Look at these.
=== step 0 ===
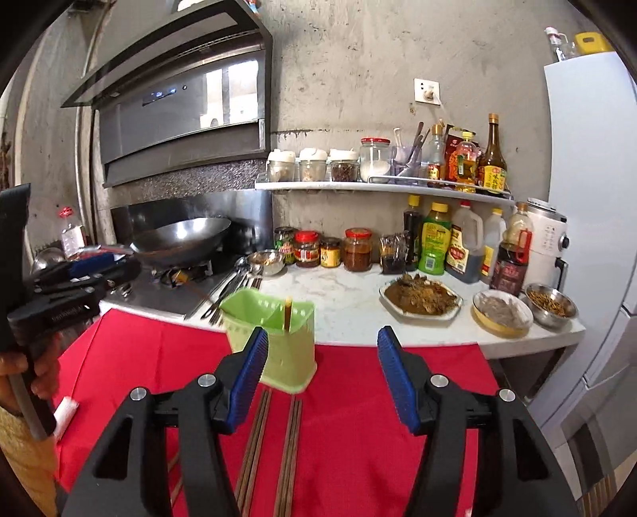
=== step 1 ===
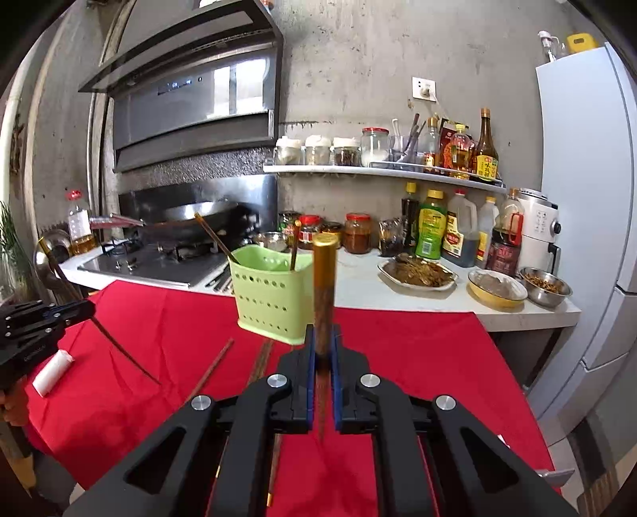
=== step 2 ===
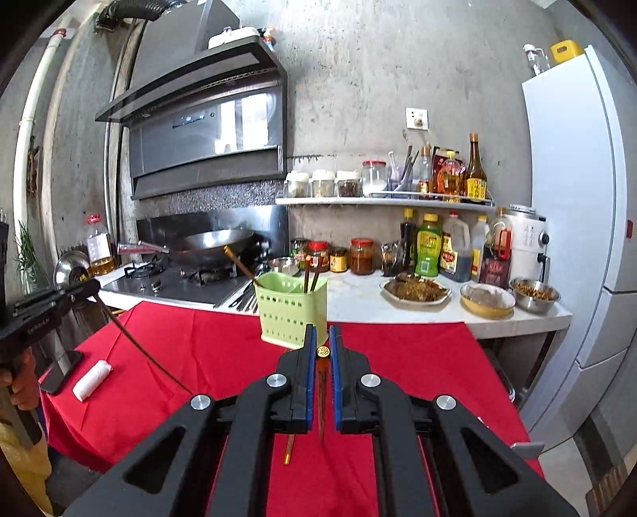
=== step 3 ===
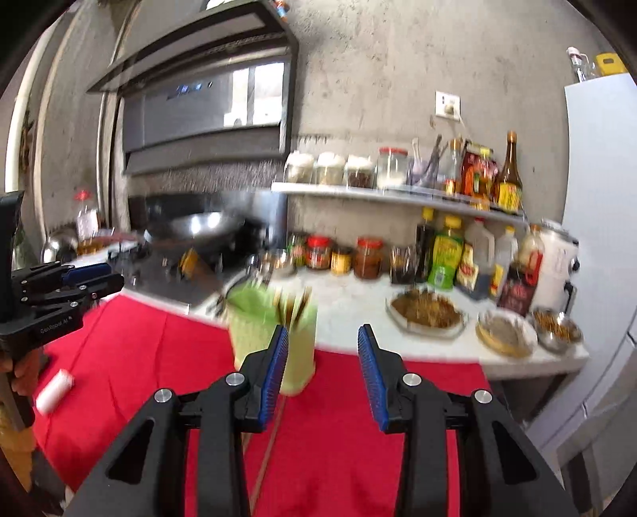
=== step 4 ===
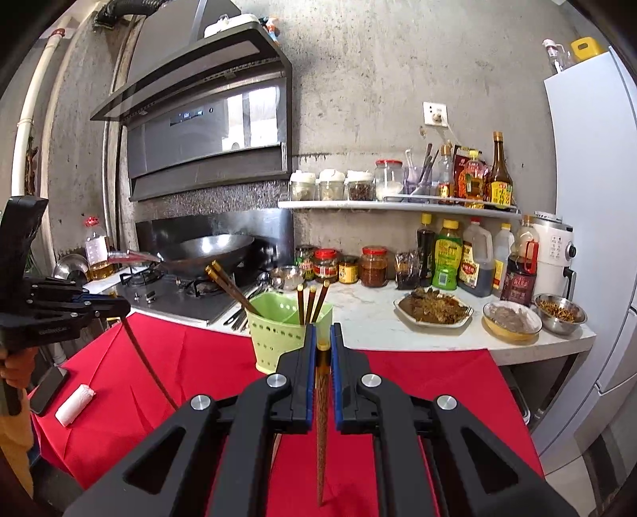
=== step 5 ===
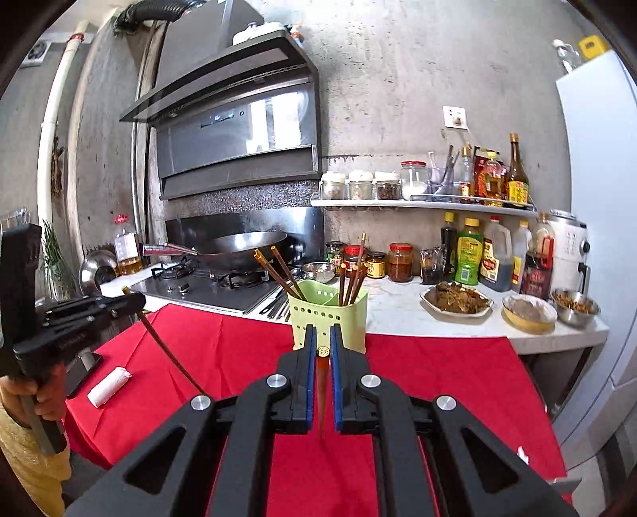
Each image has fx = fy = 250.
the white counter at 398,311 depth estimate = 65.3 cm
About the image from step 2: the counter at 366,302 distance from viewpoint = 70.6 cm
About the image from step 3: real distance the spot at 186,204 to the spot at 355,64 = 86.1 cm
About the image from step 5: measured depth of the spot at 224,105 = 82.0 cm
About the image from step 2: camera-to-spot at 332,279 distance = 88.8 cm
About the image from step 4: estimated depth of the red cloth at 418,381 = 39.0 cm
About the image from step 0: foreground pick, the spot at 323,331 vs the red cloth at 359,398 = the red cloth at 359,398
